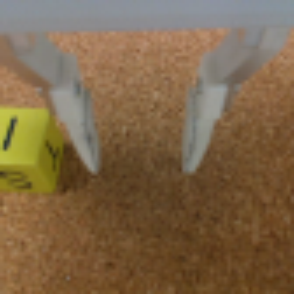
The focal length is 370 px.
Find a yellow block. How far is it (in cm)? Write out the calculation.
Location: (29, 141)
Opposite edges: (31, 110), (31, 190)
Apparent size = 190 - 110 = 80 px
Physical size ≈ 4.3 cm
Distance = focal length · physical size / apparent size = 370 · 4.3 / 80 = 19.9 cm
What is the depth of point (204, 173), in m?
0.21
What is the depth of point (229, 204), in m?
0.20
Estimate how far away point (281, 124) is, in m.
0.23
